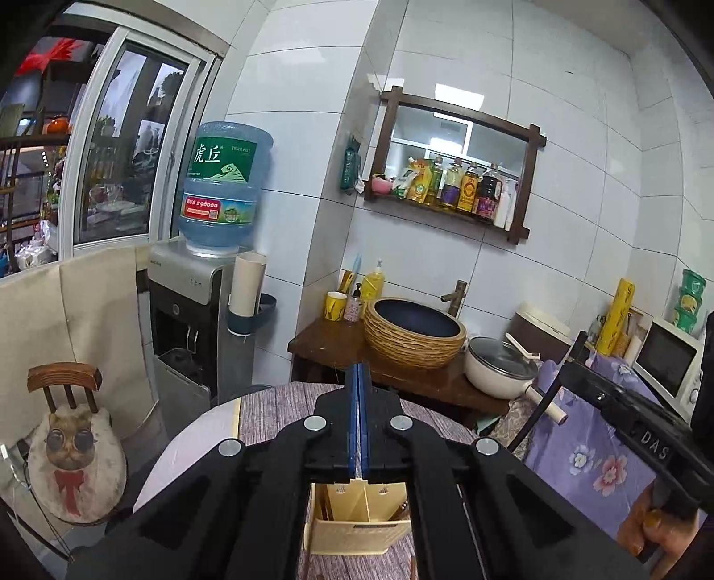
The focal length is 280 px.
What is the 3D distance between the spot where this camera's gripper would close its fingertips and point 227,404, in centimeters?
54.3

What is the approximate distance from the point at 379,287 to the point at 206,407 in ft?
2.805

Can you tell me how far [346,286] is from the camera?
1.216m

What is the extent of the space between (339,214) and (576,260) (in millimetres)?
1129

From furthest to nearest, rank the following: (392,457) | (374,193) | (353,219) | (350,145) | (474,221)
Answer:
(353,219) > (374,193) > (474,221) > (350,145) > (392,457)

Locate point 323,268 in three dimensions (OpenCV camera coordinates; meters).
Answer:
(-0.133, -0.120, 1.055)

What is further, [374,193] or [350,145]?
[374,193]

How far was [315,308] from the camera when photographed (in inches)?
42.71

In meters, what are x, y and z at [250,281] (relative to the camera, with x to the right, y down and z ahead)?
(-0.295, -0.051, 0.710)

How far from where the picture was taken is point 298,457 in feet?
0.204

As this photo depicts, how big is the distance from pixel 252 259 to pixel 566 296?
134.7cm

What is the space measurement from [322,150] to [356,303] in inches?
24.64

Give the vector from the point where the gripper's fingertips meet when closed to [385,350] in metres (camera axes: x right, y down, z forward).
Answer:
(0.092, 0.133, 0.758)

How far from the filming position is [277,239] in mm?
885

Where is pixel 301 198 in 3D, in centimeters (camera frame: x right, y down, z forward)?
(-18.3, -32.7, 83.1)

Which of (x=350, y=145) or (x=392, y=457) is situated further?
(x=350, y=145)

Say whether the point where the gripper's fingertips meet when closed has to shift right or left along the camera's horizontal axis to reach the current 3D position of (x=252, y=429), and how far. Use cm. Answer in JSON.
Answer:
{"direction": "left", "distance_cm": 21.9}

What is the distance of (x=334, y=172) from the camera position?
2.743 ft

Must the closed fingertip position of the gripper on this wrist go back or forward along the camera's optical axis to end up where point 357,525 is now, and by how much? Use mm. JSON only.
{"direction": "forward", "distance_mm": 104}

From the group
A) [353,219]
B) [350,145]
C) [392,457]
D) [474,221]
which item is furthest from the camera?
[353,219]

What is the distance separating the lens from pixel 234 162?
63.7 cm

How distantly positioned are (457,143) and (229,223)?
0.981 meters

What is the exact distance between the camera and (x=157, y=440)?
862 millimetres

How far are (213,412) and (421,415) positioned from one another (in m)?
0.520

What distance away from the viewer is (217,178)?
2.075ft

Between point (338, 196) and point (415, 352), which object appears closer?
point (415, 352)

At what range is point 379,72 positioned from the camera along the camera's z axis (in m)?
0.887
